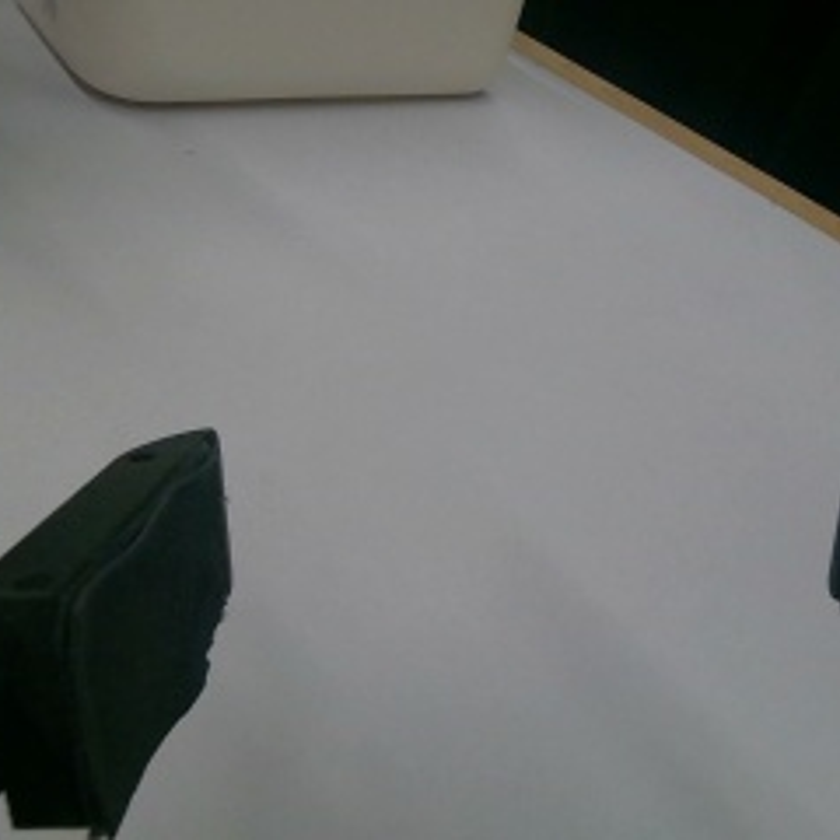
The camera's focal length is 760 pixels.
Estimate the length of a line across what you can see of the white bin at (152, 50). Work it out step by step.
Real span ~ 23.2 cm
Edge pixels: (54, 50), (505, 50)
Span in pixels = 505 - 54 = 451 px
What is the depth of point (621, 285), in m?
0.327
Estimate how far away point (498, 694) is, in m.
0.172
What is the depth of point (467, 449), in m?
0.229
